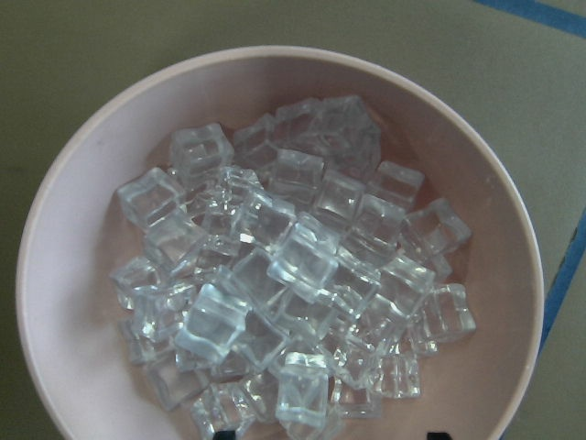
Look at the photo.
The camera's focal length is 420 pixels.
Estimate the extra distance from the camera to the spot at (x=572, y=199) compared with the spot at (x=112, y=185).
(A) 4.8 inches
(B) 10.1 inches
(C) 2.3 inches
C
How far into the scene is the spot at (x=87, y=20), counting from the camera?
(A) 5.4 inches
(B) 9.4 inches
B
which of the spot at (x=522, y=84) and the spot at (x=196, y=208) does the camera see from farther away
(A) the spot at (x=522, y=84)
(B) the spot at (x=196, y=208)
A
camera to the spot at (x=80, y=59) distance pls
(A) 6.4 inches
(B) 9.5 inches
B
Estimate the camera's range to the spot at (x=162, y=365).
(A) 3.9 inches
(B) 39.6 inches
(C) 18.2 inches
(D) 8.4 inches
D
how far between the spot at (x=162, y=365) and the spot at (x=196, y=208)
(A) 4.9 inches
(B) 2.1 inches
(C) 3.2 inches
C
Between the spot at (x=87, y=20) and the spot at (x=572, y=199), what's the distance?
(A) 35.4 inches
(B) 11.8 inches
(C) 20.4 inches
B
